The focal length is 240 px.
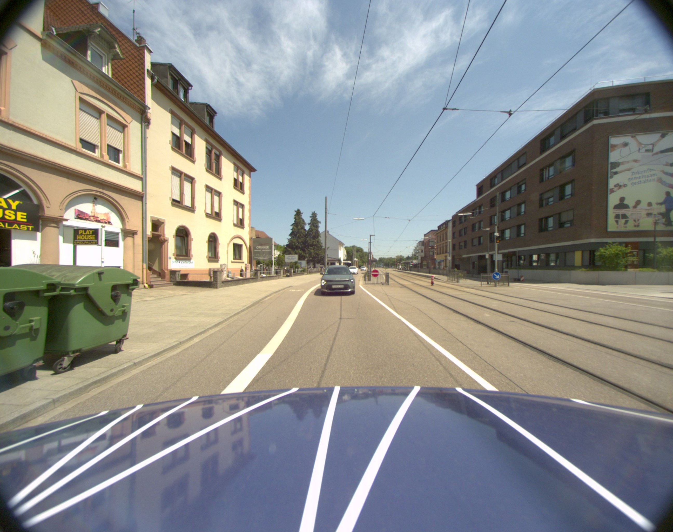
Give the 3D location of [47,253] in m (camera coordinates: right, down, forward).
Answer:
(-10.47, -0.55, 8.52)

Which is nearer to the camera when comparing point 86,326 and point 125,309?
point 86,326

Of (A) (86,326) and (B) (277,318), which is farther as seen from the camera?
(B) (277,318)

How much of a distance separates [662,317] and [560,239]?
855 inches

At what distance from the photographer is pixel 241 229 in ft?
73.1

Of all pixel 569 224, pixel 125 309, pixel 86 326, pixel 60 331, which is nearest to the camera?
pixel 60 331

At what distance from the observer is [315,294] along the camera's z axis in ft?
44.2

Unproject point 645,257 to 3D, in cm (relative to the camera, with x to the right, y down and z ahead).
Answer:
(2642, -95, 2028)

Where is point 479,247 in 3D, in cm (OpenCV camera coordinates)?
(2671, -402, 4469)

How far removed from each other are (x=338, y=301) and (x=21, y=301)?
9.01m

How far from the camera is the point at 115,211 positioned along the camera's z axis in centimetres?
1091

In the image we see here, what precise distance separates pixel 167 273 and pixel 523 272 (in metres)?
36.4

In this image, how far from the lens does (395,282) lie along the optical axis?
76.3 ft

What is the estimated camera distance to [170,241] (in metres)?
14.1

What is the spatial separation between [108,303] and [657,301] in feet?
68.8

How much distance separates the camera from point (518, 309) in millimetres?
9053

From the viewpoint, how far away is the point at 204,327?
20.8 feet

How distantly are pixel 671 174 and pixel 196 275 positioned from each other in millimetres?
38774

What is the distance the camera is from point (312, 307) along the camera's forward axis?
9528 mm

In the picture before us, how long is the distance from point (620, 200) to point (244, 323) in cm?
3179

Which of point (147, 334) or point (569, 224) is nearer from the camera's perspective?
point (147, 334)

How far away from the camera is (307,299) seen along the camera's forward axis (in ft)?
38.4

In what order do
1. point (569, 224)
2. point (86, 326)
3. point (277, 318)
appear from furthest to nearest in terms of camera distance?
point (569, 224) > point (277, 318) > point (86, 326)
